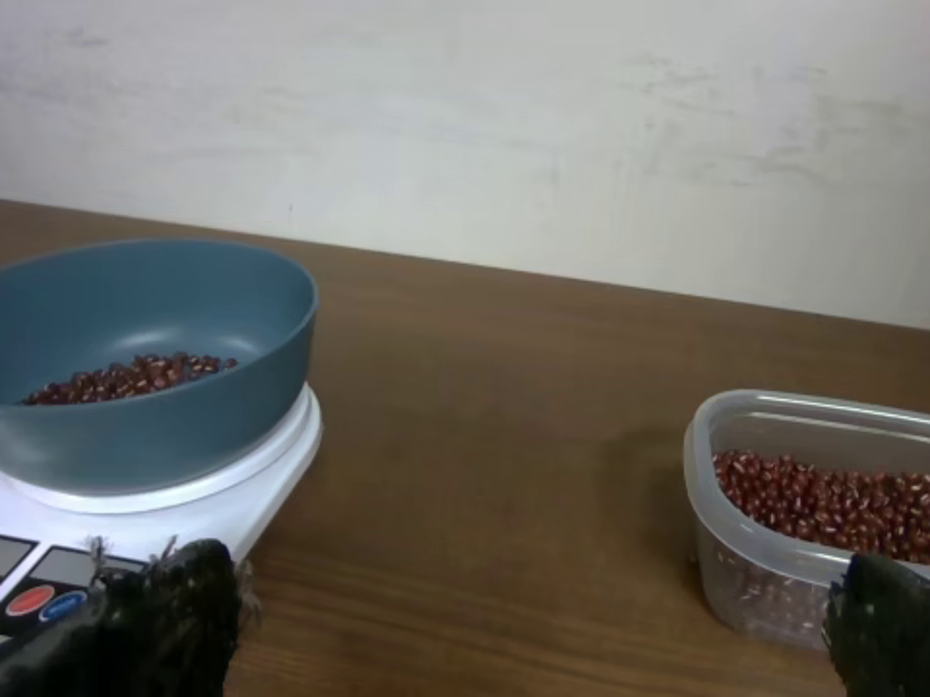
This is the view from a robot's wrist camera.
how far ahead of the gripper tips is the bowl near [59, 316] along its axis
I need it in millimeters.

~241 mm

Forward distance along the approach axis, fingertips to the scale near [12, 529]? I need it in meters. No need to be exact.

~0.14 m

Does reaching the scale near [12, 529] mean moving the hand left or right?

left

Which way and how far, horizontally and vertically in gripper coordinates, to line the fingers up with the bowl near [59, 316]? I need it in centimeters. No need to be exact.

26 cm left, then 5 cm down

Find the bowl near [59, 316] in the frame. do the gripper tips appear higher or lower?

lower

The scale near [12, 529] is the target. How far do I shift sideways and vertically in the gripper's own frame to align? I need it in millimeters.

237 mm left, then 118 mm down

